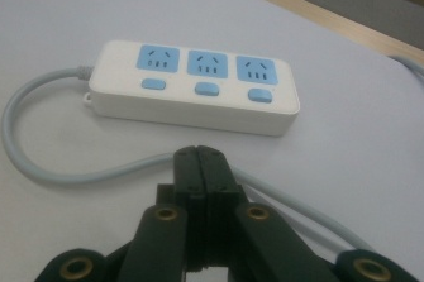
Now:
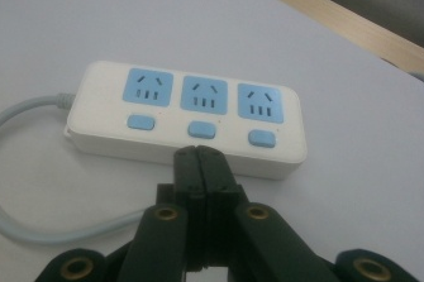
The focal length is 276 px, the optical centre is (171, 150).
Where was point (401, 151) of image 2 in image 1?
[386, 115]
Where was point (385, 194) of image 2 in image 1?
[374, 148]
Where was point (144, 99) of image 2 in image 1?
[155, 67]
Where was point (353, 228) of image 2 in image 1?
[347, 174]
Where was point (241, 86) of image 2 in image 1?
[239, 58]
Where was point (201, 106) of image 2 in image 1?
[205, 72]
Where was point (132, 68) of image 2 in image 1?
[143, 45]
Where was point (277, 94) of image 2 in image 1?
[271, 63]
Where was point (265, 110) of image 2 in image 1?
[261, 75]
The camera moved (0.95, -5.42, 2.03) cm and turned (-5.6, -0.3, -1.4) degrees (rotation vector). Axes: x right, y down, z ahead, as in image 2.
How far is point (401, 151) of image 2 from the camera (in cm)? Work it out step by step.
In image 1: (386, 115)
Lens distortion: small
Without the rotation = (386, 115) rotated by (5.6, 0.3, 1.4) degrees = (393, 92)
Shift in y = 92 − 151 = -59 px
Pixels from centre = 92 − 150 = -58 px
Depth = (focal length × move down − pixels from centre × move ahead) / shift = (276 × (-5.42) − (-58) × 2.03) / (-59) = (-1495.92 − (-117.74)) / (-59) = -1378.18 / (-59) = 23.4 cm
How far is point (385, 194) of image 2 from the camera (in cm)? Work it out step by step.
In image 1: (374, 148)
Lens distortion: small
Without the rotation = (374, 148) rotated by (5.6, 0.3, 1.4) degrees = (378, 126)
Shift in y = 126 − 194 = -68 px
Pixels from centre = 126 − 150 = -24 px
Depth = (focal length × move down − pixels from centre × move ahead) / shift = (276 × (-5.42) − (-24) × 2.03) / (-68) = (-1495.92 − (-48.72)) / (-68) = -1447.2 / (-68) = 21.3 cm
